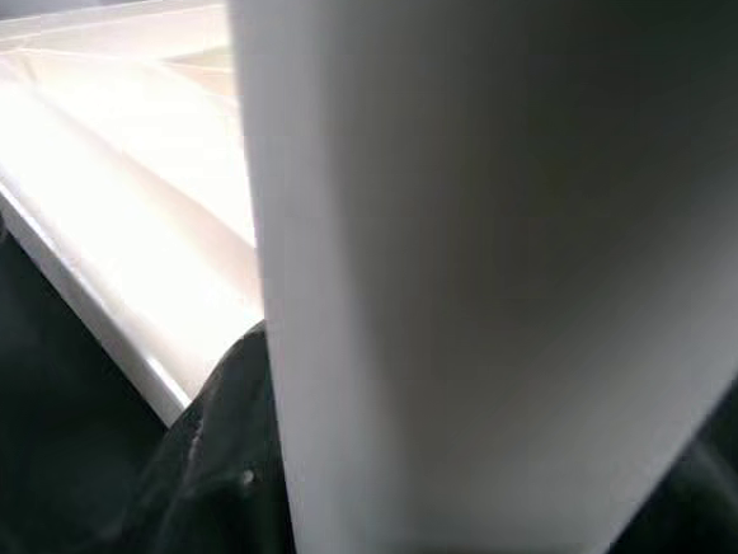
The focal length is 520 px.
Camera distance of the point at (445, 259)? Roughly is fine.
The camera is separated from the point at (445, 259) by 0.04m.

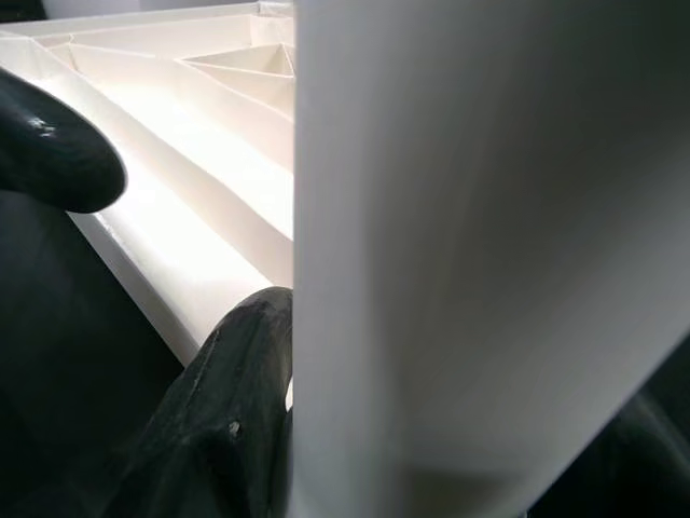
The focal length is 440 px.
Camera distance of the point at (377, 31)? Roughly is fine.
The camera is separated from the point at (377, 31) by 0.05m.

